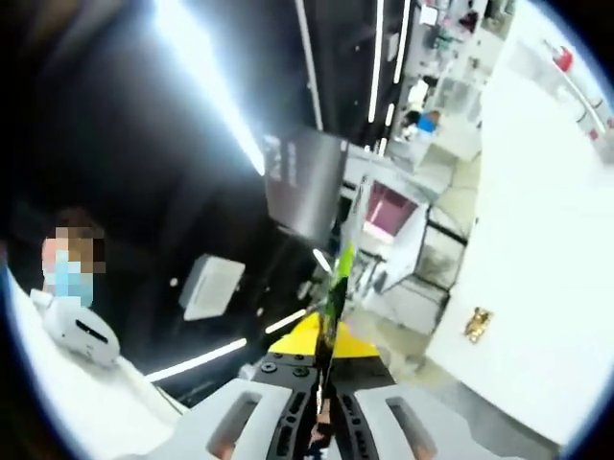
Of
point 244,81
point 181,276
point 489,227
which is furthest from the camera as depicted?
point 181,276

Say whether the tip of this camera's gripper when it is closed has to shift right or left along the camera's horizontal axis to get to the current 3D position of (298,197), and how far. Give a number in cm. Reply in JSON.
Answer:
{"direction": "left", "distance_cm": 9.6}

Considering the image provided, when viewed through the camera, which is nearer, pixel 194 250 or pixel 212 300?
pixel 194 250

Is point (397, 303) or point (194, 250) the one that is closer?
point (397, 303)

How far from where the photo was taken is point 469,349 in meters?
0.24

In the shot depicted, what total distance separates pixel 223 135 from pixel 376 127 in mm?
4401

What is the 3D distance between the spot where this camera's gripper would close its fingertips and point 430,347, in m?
0.41

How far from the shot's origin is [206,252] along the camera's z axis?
231.8 cm

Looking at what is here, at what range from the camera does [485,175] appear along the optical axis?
0.44 m

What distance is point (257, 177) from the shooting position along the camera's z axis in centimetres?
259.0

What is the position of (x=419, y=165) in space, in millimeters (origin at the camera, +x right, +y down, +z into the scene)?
(1647, -1228, 2902)

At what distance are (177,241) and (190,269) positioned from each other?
0.46 m

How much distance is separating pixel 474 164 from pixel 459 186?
46.8 cm

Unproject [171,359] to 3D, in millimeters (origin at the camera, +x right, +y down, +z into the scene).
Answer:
(-2402, 1948, 2200)

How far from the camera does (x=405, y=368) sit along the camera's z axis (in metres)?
1.46

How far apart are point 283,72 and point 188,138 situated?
1490 millimetres

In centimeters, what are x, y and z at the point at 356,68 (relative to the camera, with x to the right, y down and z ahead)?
(75.6, -352.8, 302.6)

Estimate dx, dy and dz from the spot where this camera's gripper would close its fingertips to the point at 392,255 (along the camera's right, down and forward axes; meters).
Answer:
(0.281, 0.007, 0.648)

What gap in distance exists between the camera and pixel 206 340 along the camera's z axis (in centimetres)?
293.3

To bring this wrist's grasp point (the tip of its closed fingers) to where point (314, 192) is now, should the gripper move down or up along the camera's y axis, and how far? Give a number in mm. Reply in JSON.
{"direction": "up", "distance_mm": 232}

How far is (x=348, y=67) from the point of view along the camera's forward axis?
9.300 ft

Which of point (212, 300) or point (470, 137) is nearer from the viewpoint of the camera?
point (470, 137)

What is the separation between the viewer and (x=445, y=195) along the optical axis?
2.95m

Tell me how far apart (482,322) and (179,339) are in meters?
3.48

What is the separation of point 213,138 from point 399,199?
2.00 m

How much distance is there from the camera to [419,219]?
23.42 inches

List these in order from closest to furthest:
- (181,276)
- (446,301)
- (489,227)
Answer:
(489,227)
(446,301)
(181,276)
